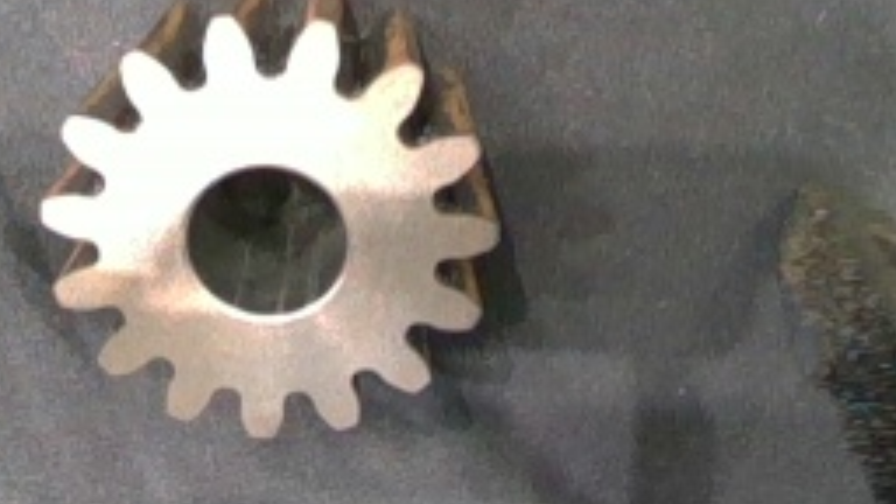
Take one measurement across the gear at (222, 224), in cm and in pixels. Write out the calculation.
Actual size ~ 4.1 cm
Endpoints: (70, 264), (479, 157)
Size in the image = sqrt((479 - 70)**2 + (264 - 157)**2) = 423 px
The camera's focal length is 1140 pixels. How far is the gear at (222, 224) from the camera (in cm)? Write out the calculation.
Depth = focal length * actual size / size in the image = 1140 * 4.1 / 423 = 11.0 cm
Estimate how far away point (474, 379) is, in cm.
14.0
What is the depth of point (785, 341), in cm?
13.6
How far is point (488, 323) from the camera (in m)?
0.137
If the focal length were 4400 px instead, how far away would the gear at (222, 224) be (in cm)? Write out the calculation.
Depth = focal length * actual size / size in the image = 4400 * 4.1 / 423 = 42.6 cm
